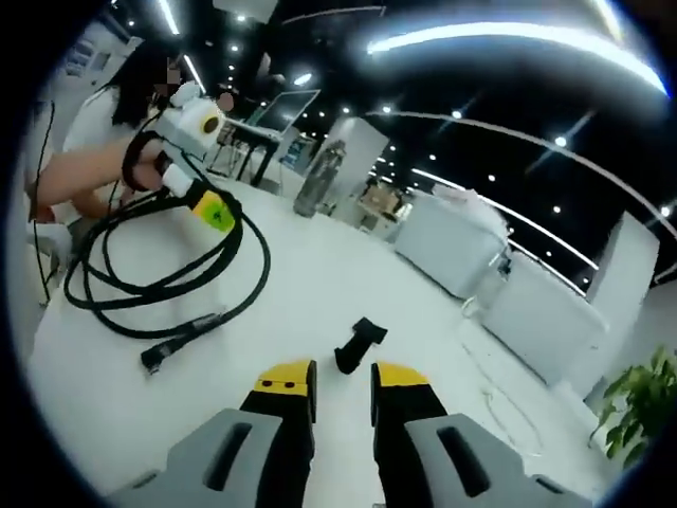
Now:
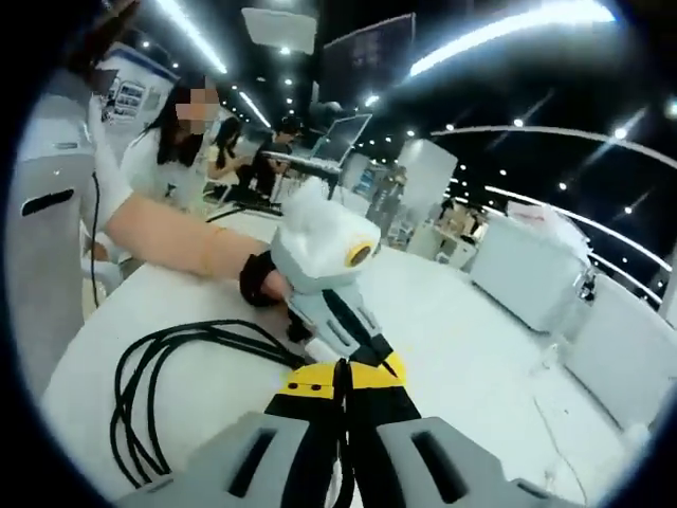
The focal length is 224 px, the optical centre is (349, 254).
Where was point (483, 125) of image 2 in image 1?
[421, 112]
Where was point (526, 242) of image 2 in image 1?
[448, 219]
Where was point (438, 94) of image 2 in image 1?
[382, 78]
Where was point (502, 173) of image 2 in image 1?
[432, 158]
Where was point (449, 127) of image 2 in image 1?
[385, 110]
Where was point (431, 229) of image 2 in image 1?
[353, 203]
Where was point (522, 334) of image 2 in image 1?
[442, 298]
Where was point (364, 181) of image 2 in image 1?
[291, 153]
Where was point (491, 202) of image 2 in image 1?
[416, 184]
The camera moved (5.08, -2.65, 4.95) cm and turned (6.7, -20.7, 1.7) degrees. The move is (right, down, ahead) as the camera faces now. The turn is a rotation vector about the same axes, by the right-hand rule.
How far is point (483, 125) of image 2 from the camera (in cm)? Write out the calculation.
In image 1: (421, 112)
Lens distortion: too large to triangulate
Estimated depth ≈ 296.7 cm
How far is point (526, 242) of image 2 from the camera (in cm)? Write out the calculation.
In image 1: (448, 219)
Lens distortion: too large to triangulate
Estimated depth ≈ 53.9 cm
